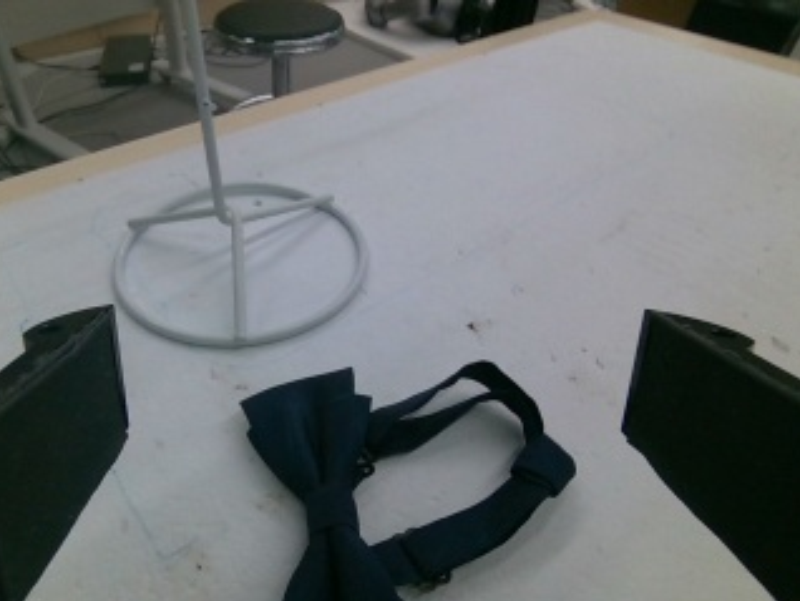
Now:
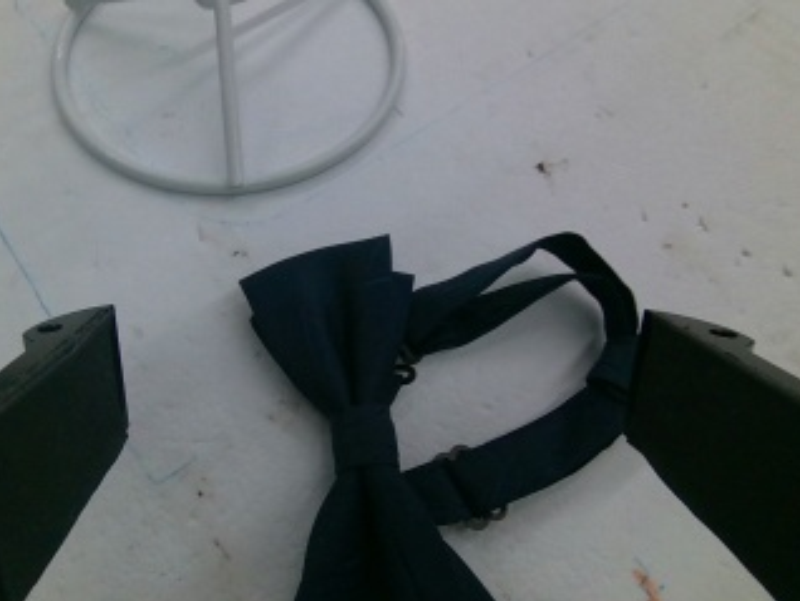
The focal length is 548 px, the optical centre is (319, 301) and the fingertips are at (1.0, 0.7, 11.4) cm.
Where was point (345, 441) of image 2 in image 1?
[316, 511]
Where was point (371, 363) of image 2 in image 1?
[336, 455]
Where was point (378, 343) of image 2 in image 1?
[343, 442]
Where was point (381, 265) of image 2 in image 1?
[345, 388]
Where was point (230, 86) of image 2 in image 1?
[240, 275]
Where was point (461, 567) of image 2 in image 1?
out of view
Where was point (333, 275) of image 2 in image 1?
[310, 395]
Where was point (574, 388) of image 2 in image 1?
[502, 480]
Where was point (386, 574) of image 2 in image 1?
out of view
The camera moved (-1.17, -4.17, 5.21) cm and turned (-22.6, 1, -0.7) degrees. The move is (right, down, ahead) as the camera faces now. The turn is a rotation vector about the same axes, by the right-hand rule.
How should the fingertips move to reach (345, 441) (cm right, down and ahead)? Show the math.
Match in image 1: (316, 511)
Lens distortion: small
Corrected for the turn = (316, 511) rotated by (22.6, -1, 0.7) degrees = (306, 285)
Disparity in y = 285 − 441 = -156 px
Pixels from centre = 285 − 301 = -16 px
Depth = (focal length × move down − pixels from centre × move ahead) / disparity = (548 × (-4.17) − (-16) × 5.21) / (-156) = (-2285.16 − (-83.36)) / (-156) = -2201.8 / (-156) = 14.1 cm
Right of the camera = (x − centre x) × depth / focal length = (345 − 319) × 14.1 / 548 = 0.7 cm
Down from the camera = (y − centre y) × depth / focal length = (441 − 301) × 14.1 / 548 = 3.6 cm
From the fingertips = (right, down, depth) − fingertips = (0.7, 3.6, 14.1) − (1.0, 0.7, 11.4) = (-0.3, 2.9, 2.7) cm
Between the fingers? no
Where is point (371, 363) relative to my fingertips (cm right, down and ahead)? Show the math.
Match in image 1: (336, 455)
Lens distortion: small
Corrected for the turn = (336, 455) rotated by (22.6, -1, 0.7) degrees = (325, 235)
Disparity in y = 235 − 363 = -128 px
Pixels from centre = 235 − 301 = -66 px
Depth = (focal length × move down − pixels from centre × move ahead) / disparity = (548 × (-4.17) − (-66) × 5.21) / (-128) = (-2285.16 − (-343.86)) / (-128) = -1941.3 / (-128) = 15.2 cm
Right of the camera = (x − centre x) × depth / focal length = (371 − 319) × 15.2 / 548 = 1.4 cm
Down from the camera = (y − centre y) × depth / focal length = (363 − 301) × 15.2 / 548 = 1.7 cm
From the fingertips = (right, down, depth) − fingertips = (1.4, 1.7, 15.2) − (1.0, 0.7, 11.4) = (0.4, 1.0, 3.8) cm
Between the fingers? no
